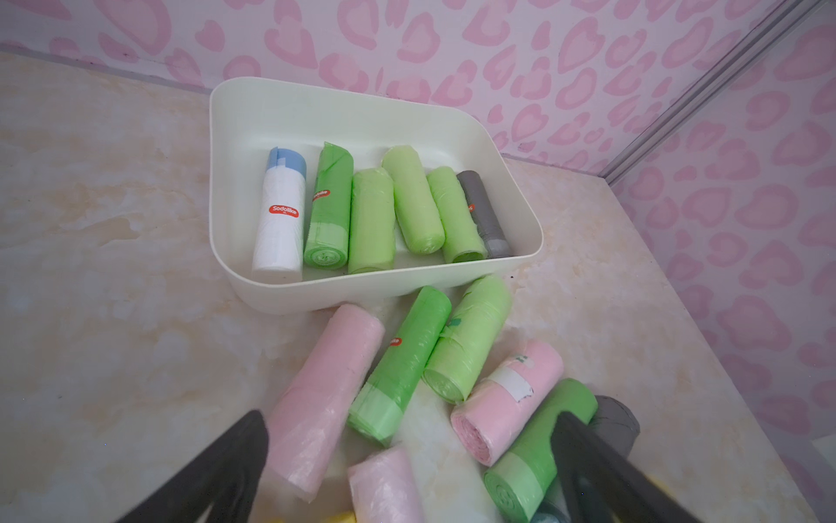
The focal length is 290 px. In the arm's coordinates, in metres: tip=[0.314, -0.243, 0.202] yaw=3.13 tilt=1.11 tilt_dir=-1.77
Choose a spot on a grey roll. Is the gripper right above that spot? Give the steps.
Grey roll: pixel (483, 213)
Going straight down, the gripper lands at: (334, 456)
Offset right in the picture ≈ 0.163 m
Offset up in the picture ≈ 0.269 m
Picture right, in the arm's axes = (cos(yaw), sin(yaw)) = (cos(3.13), sin(3.13)) = (-1.000, 0.012)
Picture up, in the arm's axes = (-sin(yaw), cos(yaw)) = (-0.012, -1.000)
Move = offset right × picture right + offset up × picture up = 0.163 × (-1.000, 0.012) + 0.269 × (-0.012, -1.000) = (-0.166, -0.267) m
Target = tip + move = (0.314, -0.243) + (-0.166, -0.267) = (0.148, -0.510) m
Length of the move = √((-0.166)² + (-0.267)²) = 0.314 m
Lined up (within 0.02 m)? 0.314 ≥ 0.02, so no
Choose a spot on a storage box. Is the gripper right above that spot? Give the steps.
Storage box: pixel (265, 113)
Going straight down, the gripper lands at: (334, 456)
Offset right in the picture ≈ -0.134 m
Offset up in the picture ≈ 0.333 m
Picture right, in the arm's axes = (cos(yaw), sin(yaw)) = (cos(3.13), sin(3.13)) = (-1.000, 0.012)
Picture up, in the arm's axes = (-sin(yaw), cos(yaw)) = (-0.012, -1.000)
Move = offset right × picture right + offset up × picture up = -0.134 × (-1.000, 0.012) + 0.333 × (-0.012, -1.000) = (0.130, -0.335) m
Target = tip + move = (0.314, -0.243) + (0.130, -0.335) = (0.444, -0.578) m
Length of the move = √(0.130² + (-0.335)²) = 0.359 m
Lined up (within 0.02 m)? 0.359 ≥ 0.02, so no
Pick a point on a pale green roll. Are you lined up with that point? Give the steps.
Pale green roll: pixel (419, 220)
Going straight down, the gripper lands at: (334, 456)
Offset right in the picture ≈ 0.066 m
Offset up in the picture ≈ 0.226 m
Picture right, in the arm's axes = (cos(yaw), sin(yaw)) = (cos(3.13), sin(3.13)) = (-1.000, 0.012)
Picture up, in the arm's axes = (-sin(yaw), cos(yaw)) = (-0.012, -1.000)
Move = offset right × picture right + offset up × picture up = 0.066 × (-1.000, 0.012) + 0.226 × (-0.012, -1.000) = (-0.069, -0.225) m
Target = tip + move = (0.314, -0.243) + (-0.069, -0.225) = (0.245, -0.468) m
Length of the move = √((-0.069)² + (-0.225)²) = 0.235 m
Lined up (within 0.02 m)? 0.235 ≥ 0.02, so no
